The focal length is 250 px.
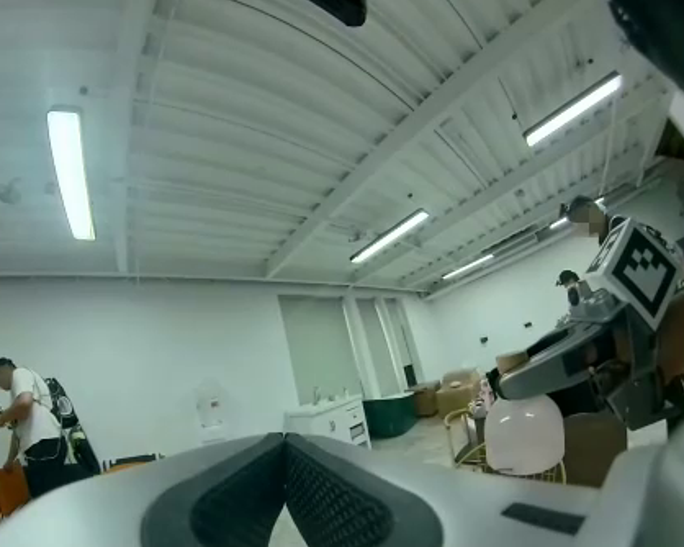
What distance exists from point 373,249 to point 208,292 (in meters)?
2.292

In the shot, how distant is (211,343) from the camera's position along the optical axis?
272.2 cm

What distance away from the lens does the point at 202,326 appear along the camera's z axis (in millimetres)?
2726

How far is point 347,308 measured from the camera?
4.785m

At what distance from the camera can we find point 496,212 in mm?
4079

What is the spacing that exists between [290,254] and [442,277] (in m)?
4.284

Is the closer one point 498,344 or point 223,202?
point 223,202

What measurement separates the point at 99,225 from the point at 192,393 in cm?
214.4

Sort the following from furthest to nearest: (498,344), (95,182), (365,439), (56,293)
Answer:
(498,344)
(365,439)
(56,293)
(95,182)

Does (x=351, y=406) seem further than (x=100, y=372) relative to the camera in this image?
Yes

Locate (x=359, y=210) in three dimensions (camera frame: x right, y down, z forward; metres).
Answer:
(0.221, -0.775, 3.098)

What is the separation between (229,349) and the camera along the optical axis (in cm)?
284.6

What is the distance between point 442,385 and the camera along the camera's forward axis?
427.6 centimetres

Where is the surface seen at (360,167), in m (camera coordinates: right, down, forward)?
(0.199, -1.000, 2.344)

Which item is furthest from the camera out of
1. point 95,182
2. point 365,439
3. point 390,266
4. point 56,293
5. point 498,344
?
point 498,344

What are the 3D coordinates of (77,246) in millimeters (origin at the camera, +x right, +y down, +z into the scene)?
(-2809, -418, 1753)

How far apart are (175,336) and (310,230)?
6.786 ft

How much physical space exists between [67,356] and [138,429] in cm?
113.6

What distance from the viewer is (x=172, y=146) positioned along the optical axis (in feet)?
4.839

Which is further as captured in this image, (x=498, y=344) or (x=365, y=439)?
(x=498, y=344)

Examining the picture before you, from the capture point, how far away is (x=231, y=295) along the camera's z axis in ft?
10.520

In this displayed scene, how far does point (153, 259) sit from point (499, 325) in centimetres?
713.0

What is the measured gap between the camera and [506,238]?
4948 millimetres
